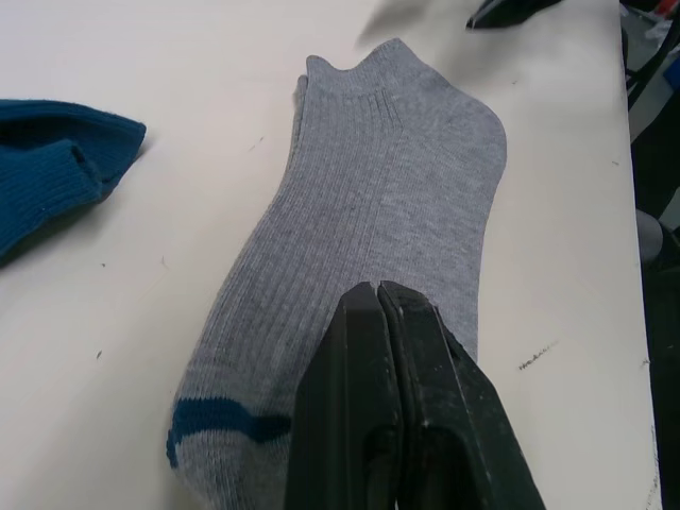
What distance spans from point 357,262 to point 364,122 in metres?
0.065

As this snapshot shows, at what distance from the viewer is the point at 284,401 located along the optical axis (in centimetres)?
9.3

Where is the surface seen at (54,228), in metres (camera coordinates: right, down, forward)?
(-0.094, -0.008, 0.136)

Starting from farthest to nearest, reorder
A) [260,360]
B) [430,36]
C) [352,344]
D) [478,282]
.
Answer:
[430,36] → [478,282] → [260,360] → [352,344]

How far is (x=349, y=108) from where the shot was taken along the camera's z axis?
162mm

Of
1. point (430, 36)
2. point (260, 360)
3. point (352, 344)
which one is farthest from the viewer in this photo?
point (430, 36)

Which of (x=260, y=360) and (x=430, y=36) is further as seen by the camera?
(x=430, y=36)

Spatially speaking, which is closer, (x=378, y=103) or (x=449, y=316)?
(x=449, y=316)

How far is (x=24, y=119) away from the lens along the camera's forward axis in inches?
5.04

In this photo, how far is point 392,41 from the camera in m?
0.199

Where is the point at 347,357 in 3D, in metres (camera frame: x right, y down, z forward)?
(0.001, 0.016, 0.064)

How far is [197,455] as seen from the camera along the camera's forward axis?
0.082m

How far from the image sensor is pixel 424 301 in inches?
3.09

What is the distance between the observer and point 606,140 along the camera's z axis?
0.729 ft

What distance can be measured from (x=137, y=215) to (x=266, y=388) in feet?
0.275

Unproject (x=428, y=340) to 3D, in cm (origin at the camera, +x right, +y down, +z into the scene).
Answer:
(1.4, 1.4, 6.8)

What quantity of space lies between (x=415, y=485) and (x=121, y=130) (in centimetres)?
14.2

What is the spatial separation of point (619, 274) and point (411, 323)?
0.477ft

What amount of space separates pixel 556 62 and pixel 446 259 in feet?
0.646

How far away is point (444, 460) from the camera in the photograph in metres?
0.056

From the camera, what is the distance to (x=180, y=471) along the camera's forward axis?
0.081m

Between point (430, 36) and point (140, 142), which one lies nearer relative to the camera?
point (140, 142)

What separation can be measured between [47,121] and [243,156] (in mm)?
63
